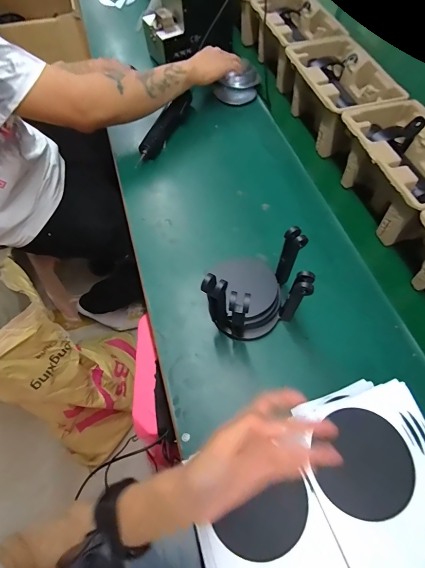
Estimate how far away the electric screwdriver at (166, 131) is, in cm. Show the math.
Edge pixels: (191, 92), (137, 165)
True size across the view ≈ 18.7 cm
Size in the image = sqrt((191 - 137)^2 + (165 - 92)^2) = 91 px
Focal length ≈ 320 px
Distance from the camera = focal length * true size / size in the image = 320 * 18.7 / 91 = 65.8 cm
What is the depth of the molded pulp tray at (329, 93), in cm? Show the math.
Edge pixels: (286, 52), (344, 130)
True size across the view ≈ 19.5 cm
Size in the image = sqrt((344 - 286)^2 + (130 - 52)^2) = 97 px
Distance from the camera = focal length * true size / size in the image = 320 * 19.5 / 97 = 64.3 cm
